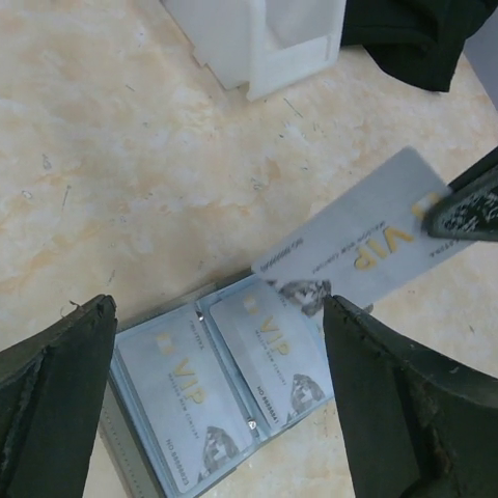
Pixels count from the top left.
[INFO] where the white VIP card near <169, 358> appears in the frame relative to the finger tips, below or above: Below
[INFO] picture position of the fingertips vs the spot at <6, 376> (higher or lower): Higher
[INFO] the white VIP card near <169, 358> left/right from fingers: Left by 28 millimetres
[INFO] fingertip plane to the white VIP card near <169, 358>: 35 millimetres
